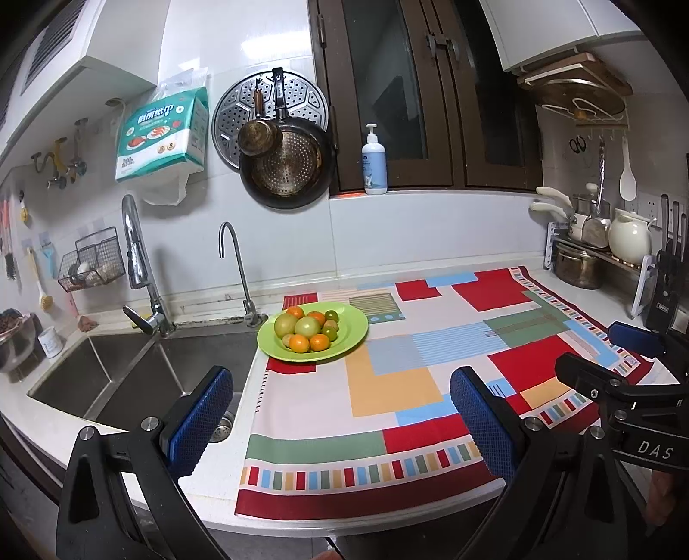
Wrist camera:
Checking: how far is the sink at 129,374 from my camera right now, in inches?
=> 17.7 inches
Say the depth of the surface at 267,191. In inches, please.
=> 22.3 inches
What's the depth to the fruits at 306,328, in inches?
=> 18.8 inches
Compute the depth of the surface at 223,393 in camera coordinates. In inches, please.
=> 3.8 inches
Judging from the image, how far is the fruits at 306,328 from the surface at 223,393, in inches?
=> 15.0 inches
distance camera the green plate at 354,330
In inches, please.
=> 20.0 inches
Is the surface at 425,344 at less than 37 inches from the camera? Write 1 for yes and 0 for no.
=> 1
